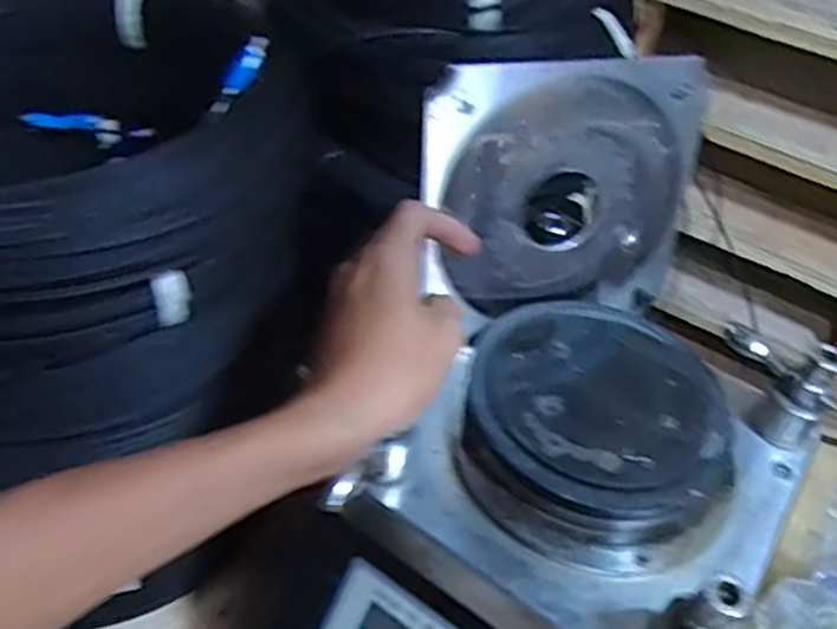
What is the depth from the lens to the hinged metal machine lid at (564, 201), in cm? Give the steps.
Edge pixels: (420, 168), (694, 168)
Actual size across the line of sight ≈ 16.3 cm
Size in the image = 694 - 420 = 274 px
Focal length ≈ 780 px
Depth = focal length * actual size / size in the image = 780 * 16.3 / 274 = 46.4 cm
